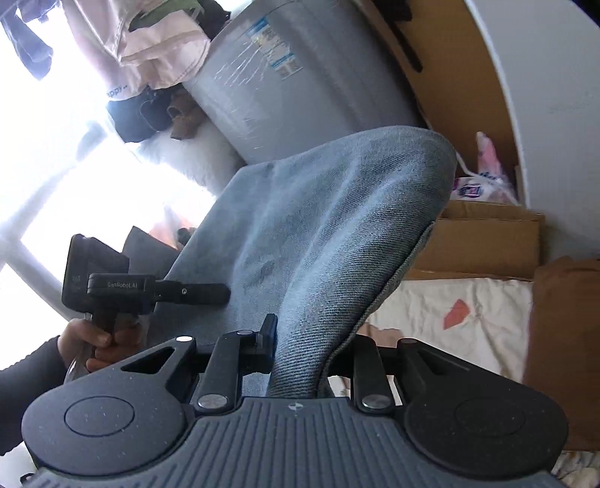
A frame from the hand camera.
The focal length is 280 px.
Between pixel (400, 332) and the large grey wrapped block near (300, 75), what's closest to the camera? The large grey wrapped block near (300, 75)
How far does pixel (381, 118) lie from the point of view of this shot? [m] 0.630 meters
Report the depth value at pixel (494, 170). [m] 0.512 meters
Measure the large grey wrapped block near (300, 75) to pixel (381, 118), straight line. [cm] 23.5 centimeters
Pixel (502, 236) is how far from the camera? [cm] 44.8 centimeters
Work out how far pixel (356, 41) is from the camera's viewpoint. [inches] 22.0 inches
